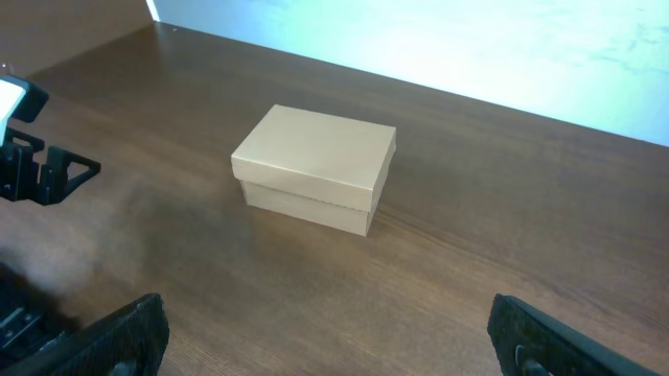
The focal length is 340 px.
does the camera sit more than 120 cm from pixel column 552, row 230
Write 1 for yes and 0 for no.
0

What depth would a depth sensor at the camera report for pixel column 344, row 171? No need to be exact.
43 cm

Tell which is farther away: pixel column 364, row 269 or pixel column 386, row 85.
pixel column 386, row 85

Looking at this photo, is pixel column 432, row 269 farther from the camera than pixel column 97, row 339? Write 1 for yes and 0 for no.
1

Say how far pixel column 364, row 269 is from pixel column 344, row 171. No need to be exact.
13 cm

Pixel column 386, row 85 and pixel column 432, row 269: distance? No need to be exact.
48 cm

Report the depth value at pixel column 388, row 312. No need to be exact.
41 cm

